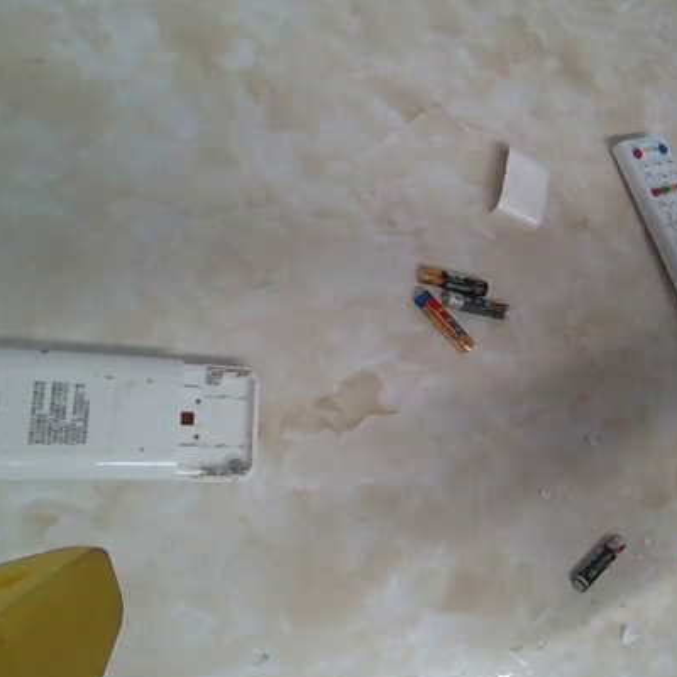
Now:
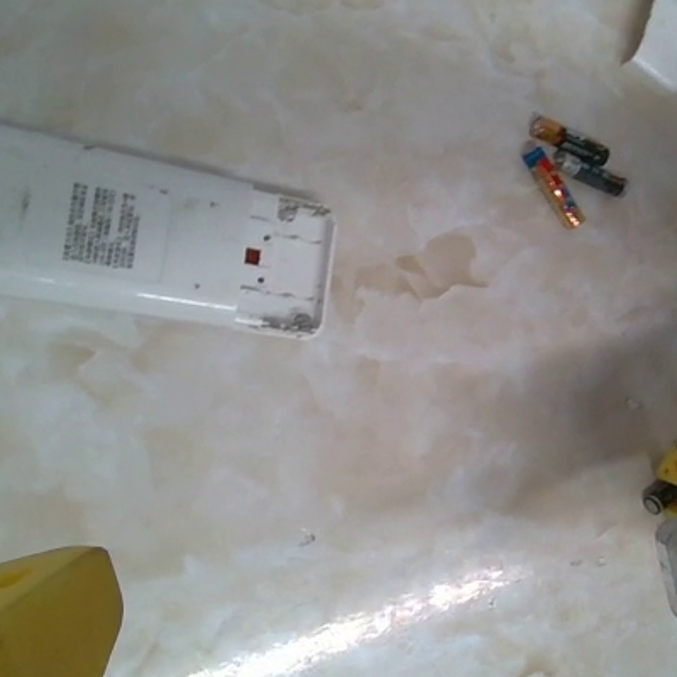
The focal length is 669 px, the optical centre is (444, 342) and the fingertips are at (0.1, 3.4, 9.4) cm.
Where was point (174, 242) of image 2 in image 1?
[120, 416]
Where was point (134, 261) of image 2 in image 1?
[87, 437]
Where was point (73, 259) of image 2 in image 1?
[37, 443]
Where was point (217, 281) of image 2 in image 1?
[159, 443]
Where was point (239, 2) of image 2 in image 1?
[161, 218]
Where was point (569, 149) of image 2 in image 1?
[452, 288]
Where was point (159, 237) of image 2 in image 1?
[107, 414]
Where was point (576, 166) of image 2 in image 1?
[460, 301]
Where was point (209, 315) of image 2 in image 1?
[153, 472]
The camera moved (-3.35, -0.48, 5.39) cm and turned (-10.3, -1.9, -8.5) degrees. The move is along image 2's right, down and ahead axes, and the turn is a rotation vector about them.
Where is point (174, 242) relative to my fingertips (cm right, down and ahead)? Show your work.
Same point in image 1: (120, 416)
Lens distortion: small, but the shift is too small to rely on once the turn is undone
Depth ≈ 22.7 cm
Right of the camera = (x - centre x) * depth / focal length = (174 - 444) * 22.7 / 669 = -9.2 cm
Down from the camera = (y - centre y) * depth / focal length = (242 - 342) * 22.7 / 669 = -3.4 cm
From the fingertips = (right, down, depth) - fingertips = (-9.2, -3.4, 22.7) - (0.1, 3.4, 9.4) = (-9.3, -6.8, 13.3) cm
Is that point where the fingertips would close? no
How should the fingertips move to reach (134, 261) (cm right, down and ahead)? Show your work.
Same point in image 1: (87, 437)
Lens distortion: small, but the shift is too small to rely on once the turn is undone
Depth ≈ 22.1 cm
Right of the camera = (x - centre x) * depth / focal length = (134 - 444) * 22.1 / 669 = -10.2 cm
Down from the camera = (y - centre y) * depth / focal length = (261 - 342) * 22.1 / 669 = -2.7 cm
From the fingertips = (right, down, depth) - fingertips = (-10.2, -2.7, 22.1) - (0.1, 3.4, 9.4) = (-10.3, -6.1, 12.7) cm
Is that point where the fingertips would close? no
